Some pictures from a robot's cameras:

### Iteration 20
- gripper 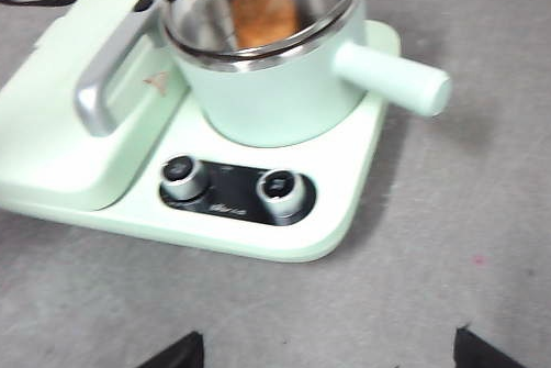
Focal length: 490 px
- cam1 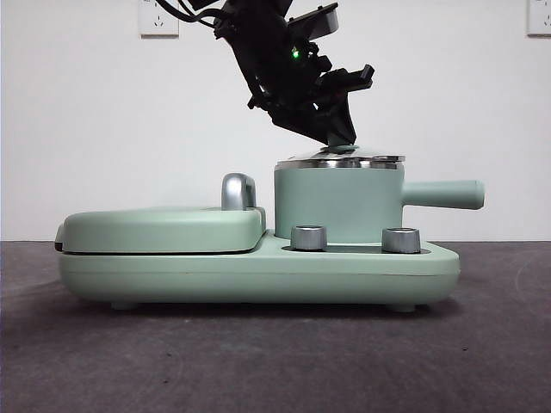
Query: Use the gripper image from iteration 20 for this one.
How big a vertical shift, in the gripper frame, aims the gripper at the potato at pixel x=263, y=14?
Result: 8.7 cm up

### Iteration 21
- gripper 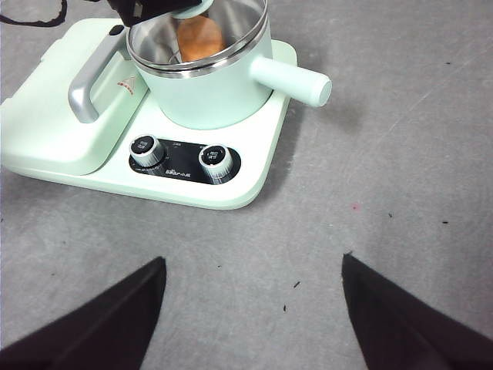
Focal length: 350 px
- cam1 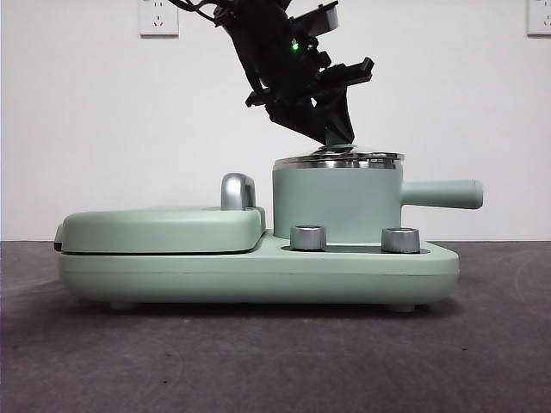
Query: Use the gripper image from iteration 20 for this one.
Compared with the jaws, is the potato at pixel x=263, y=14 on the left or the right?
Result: left
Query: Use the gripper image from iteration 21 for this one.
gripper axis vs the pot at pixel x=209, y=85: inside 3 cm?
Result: nope
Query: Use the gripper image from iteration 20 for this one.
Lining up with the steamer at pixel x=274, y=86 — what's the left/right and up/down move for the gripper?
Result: 3.8 cm left, 3.8 cm up
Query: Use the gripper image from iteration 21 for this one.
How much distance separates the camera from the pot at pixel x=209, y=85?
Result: 35.4 cm
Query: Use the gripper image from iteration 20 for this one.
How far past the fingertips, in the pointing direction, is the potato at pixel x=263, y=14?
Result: 30.0 cm
